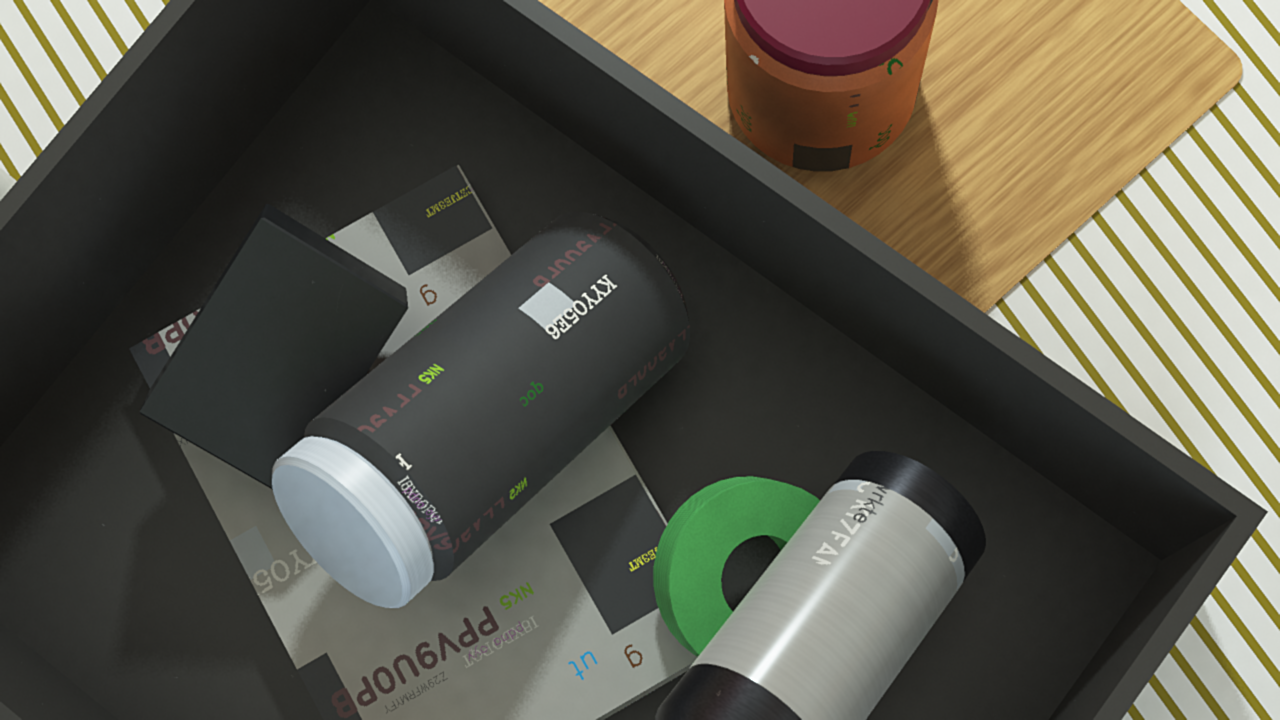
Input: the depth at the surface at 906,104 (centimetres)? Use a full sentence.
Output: The camera is separated from the surface at 906,104 by 74.1 centimetres.
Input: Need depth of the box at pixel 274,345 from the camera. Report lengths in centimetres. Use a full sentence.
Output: In camera coordinates, the box at pixel 274,345 has a depth of 69.2 centimetres.
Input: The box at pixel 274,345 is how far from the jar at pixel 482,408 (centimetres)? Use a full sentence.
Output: The Euclidean distance from the jar at pixel 482,408 to the box at pixel 274,345 measures 8.7 centimetres.
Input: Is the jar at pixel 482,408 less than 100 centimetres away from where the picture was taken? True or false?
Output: True.
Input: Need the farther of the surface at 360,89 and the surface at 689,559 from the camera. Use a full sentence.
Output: Out of the surface at 360,89 and the surface at 689,559, the one further from the camera is the surface at 360,89.
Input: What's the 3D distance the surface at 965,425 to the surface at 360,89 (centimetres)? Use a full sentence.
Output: A straight line from the surface at 965,425 to the surface at 360,89 would be 27.8 centimetres long.
